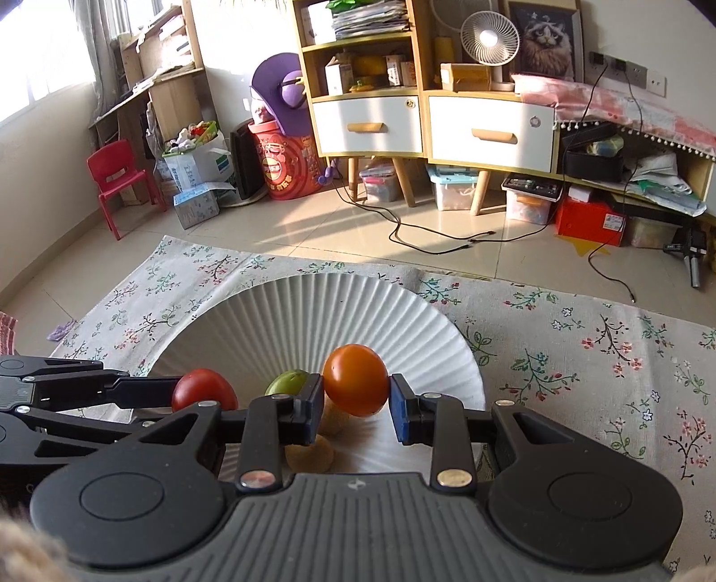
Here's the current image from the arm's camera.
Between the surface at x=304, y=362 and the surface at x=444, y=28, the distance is 107.1 cm.
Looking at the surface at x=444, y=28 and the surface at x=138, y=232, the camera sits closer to the surface at x=444, y=28.
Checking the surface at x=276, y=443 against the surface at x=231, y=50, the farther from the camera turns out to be the surface at x=231, y=50.
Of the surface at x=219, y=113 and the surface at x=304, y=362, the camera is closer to the surface at x=304, y=362.
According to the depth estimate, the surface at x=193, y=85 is 130.4 cm from the camera.
